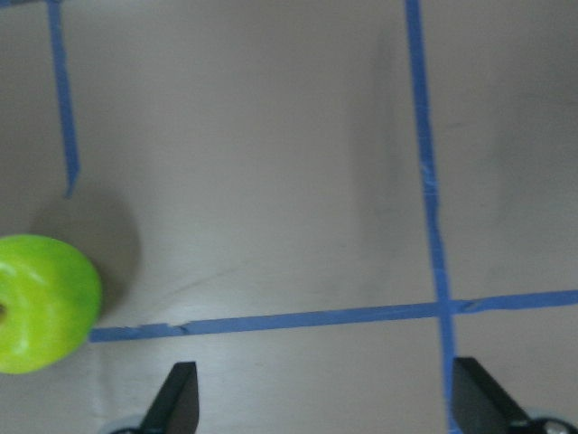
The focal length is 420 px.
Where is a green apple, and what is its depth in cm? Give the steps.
Position in the image: (51, 293)
Edges: (51, 238), (51, 363)
Apparent size = 363 - 238 = 125 px
Actual size ≈ 7.3 cm
Depth = focal length · actual size / apparent size = 420 · 7.3 / 125 = 24.5 cm
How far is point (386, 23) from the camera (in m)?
0.272
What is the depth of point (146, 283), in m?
0.292
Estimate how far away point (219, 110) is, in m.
0.282
